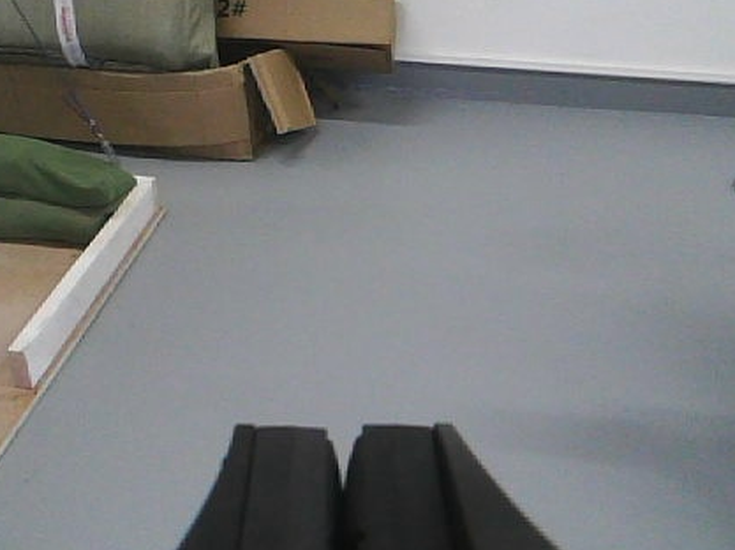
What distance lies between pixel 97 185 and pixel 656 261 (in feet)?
3.942

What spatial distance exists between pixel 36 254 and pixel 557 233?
45.19 inches

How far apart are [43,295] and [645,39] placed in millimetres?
1796

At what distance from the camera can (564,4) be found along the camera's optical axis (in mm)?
2497

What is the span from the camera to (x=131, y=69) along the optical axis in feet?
6.994

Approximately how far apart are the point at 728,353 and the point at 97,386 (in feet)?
3.773

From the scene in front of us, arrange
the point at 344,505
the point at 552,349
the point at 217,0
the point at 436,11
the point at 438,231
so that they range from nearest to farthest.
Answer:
the point at 344,505
the point at 552,349
the point at 438,231
the point at 217,0
the point at 436,11

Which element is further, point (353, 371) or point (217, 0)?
point (217, 0)

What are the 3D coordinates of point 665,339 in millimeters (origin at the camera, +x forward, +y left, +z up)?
(1692, -566, -123)

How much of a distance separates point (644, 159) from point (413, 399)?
119.4 centimetres

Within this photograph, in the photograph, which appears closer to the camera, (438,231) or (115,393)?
(115,393)

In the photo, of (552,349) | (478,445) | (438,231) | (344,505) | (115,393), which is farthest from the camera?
(438,231)

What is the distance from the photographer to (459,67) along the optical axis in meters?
2.636

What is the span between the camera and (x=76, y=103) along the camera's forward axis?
209.5 cm

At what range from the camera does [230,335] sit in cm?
164.3

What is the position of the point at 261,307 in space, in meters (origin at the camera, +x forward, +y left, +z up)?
(1.724, 0.210, -0.065)

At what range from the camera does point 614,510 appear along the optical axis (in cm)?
132.4

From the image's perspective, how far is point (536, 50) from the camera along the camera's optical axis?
8.492 feet

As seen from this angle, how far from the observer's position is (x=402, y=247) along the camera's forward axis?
1937 mm

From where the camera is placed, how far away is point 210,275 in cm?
181.4

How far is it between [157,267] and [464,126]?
107.3cm

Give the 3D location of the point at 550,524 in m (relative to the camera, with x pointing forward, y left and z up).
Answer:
(1.288, -0.265, -0.362)
